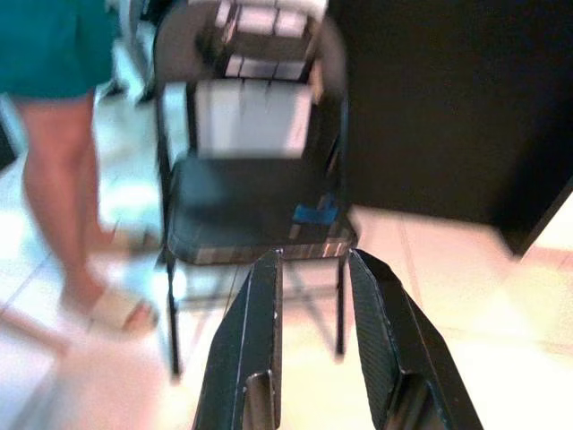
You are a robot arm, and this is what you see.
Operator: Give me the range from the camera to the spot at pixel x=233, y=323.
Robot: 78 millimetres, roughly.
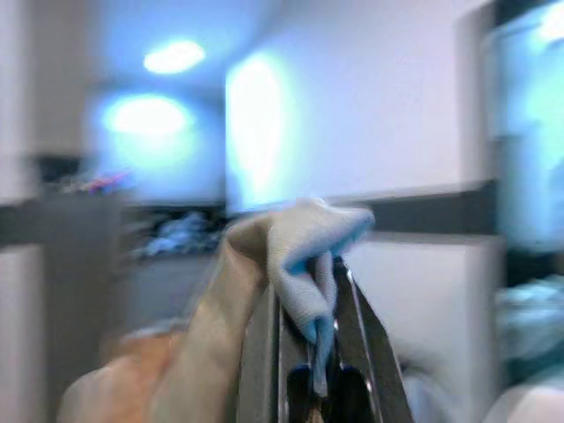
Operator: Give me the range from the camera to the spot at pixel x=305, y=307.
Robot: 73 millimetres, roughly.
